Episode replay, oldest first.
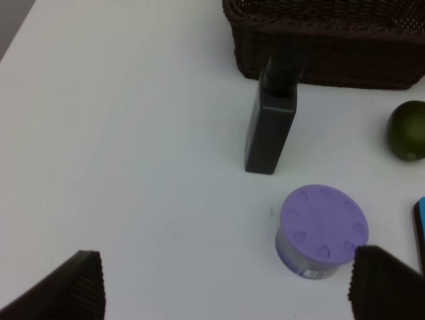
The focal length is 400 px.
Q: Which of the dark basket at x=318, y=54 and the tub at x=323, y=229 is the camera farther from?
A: the dark basket
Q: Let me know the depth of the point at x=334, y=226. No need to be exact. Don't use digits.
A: fourteen inches
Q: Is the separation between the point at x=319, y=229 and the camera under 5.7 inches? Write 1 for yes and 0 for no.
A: 0
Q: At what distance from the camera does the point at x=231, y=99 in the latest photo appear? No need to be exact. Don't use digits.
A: twenty inches
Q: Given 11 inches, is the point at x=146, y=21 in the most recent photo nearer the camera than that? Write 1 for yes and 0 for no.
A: 0
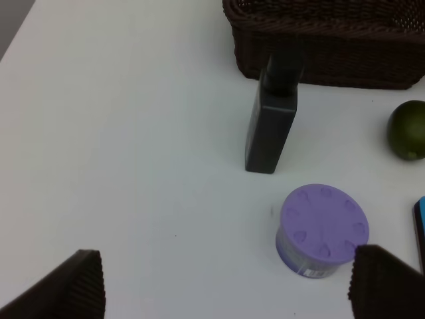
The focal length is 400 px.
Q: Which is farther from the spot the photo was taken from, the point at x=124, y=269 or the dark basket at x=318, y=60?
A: the dark basket at x=318, y=60
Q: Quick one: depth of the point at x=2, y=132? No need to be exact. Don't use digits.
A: eighteen inches
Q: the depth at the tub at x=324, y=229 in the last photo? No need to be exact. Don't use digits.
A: fourteen inches
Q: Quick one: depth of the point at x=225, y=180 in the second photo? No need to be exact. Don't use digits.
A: seventeen inches
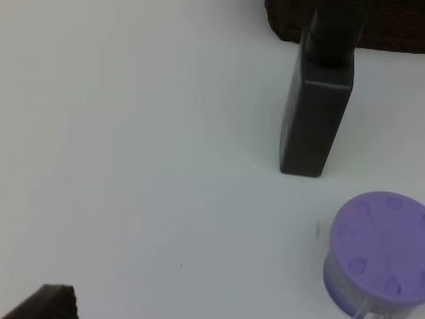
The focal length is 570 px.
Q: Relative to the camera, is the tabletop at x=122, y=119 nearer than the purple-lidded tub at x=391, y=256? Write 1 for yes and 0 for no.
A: 0
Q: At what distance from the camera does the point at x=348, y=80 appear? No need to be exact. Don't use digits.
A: fourteen inches
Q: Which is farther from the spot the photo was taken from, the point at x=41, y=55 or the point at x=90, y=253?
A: the point at x=41, y=55
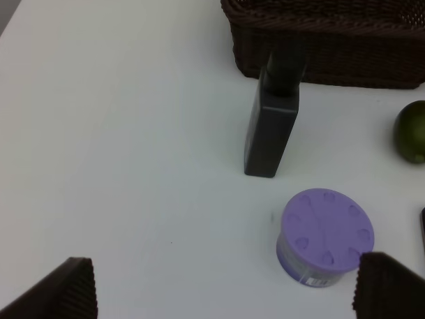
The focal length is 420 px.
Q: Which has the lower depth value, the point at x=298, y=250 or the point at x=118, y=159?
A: the point at x=298, y=250
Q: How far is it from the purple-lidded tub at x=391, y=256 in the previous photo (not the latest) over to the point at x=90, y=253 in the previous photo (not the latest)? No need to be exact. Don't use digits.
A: eight inches
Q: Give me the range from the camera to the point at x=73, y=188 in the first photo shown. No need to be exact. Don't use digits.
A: sixteen inches
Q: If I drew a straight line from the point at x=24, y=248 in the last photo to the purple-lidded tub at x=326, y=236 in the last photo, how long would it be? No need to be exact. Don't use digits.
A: ten inches
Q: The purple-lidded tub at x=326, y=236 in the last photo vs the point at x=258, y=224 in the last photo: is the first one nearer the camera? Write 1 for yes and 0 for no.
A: 1
